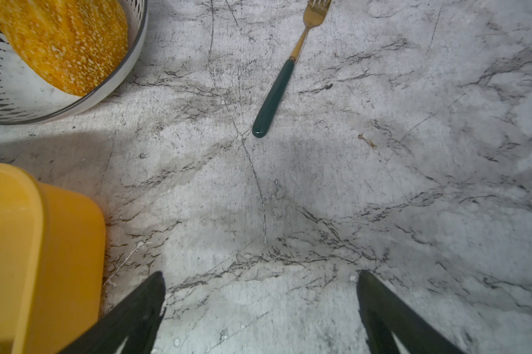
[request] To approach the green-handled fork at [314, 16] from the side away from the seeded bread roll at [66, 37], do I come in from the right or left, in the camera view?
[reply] right
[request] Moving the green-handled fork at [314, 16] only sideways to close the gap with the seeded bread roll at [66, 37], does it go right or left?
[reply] left
